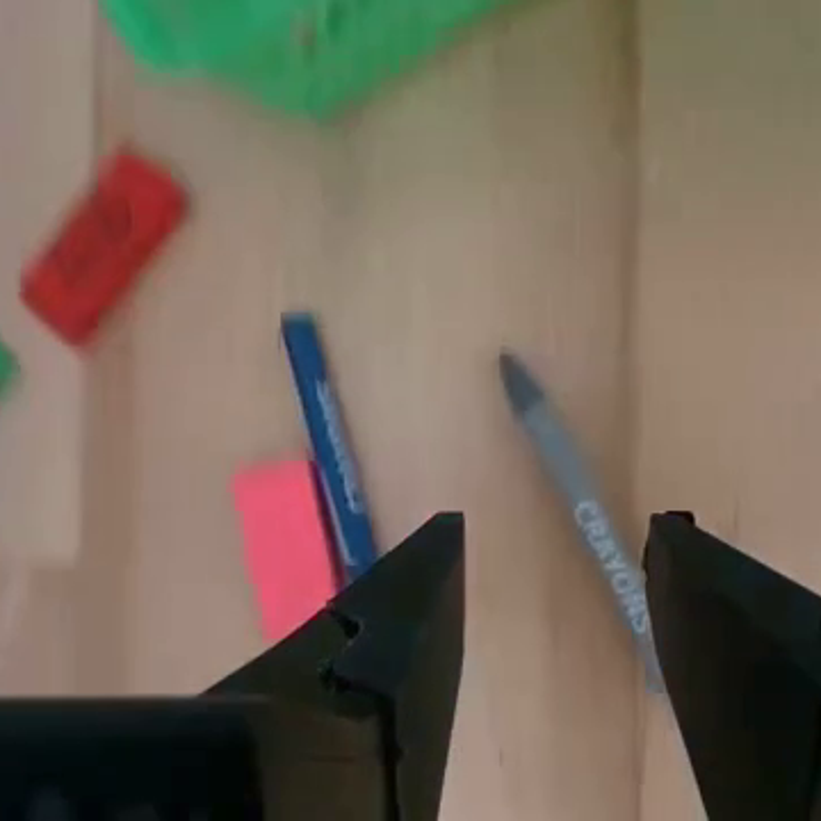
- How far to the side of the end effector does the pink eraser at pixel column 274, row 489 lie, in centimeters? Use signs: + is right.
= -6
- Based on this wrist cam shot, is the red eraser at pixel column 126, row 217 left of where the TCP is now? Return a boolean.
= true
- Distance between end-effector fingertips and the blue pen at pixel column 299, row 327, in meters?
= 0.10
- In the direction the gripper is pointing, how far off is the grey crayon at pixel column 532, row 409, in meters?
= 0.07
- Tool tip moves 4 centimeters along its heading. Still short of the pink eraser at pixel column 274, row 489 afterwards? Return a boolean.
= true
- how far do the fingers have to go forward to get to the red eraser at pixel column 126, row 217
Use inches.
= 4
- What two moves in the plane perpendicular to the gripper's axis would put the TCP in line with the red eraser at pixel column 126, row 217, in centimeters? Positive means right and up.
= (-10, 4)
